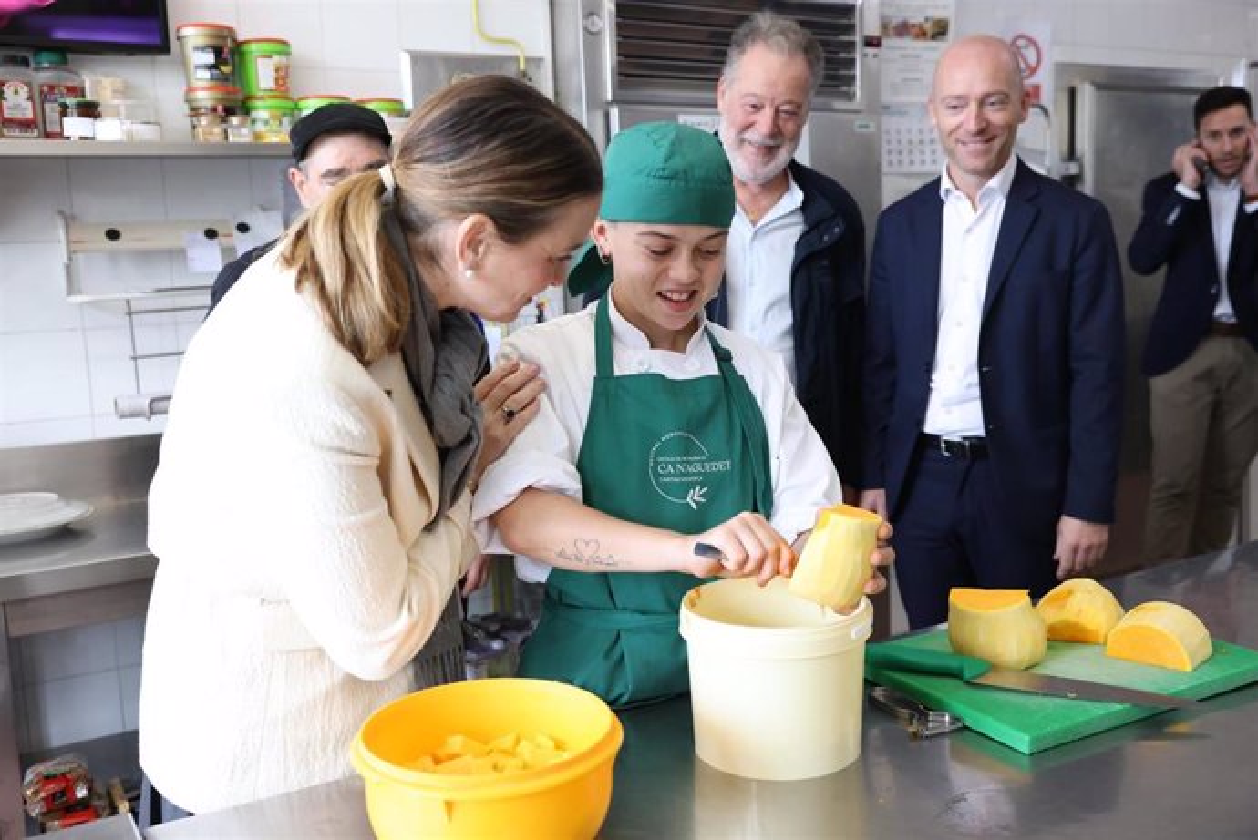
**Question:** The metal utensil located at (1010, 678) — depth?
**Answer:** around 76.8 in

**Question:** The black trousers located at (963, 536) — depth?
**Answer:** around 125.8 in

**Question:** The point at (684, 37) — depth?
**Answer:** around 155.2 in

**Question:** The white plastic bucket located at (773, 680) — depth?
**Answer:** around 68.8 in

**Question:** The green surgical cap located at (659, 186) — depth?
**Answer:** around 81.8 in

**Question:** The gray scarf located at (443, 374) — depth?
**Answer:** around 75.3 in

